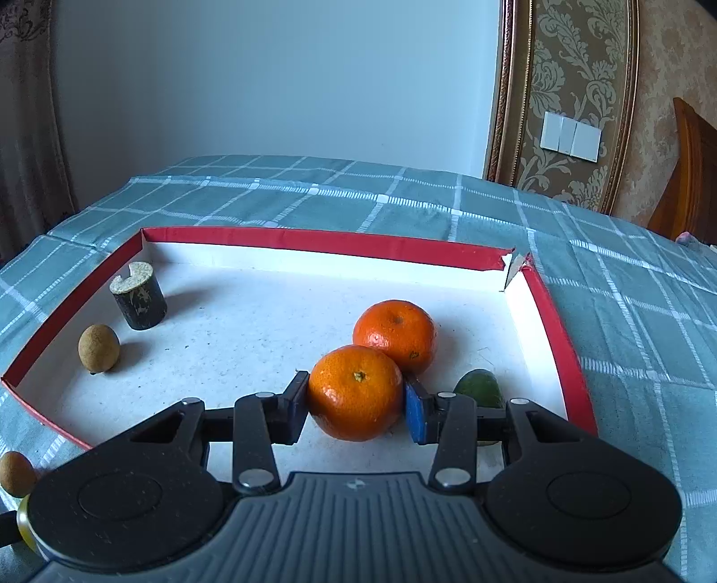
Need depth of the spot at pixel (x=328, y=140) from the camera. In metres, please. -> 0.724 meters
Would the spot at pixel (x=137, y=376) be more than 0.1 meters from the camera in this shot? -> Yes
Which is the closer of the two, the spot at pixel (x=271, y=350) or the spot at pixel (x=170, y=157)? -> The spot at pixel (x=271, y=350)
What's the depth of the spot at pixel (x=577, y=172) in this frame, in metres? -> 0.647 meters
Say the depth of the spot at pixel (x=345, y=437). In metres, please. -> 0.120 meters
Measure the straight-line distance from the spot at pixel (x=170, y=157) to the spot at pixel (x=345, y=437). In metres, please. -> 0.902 meters
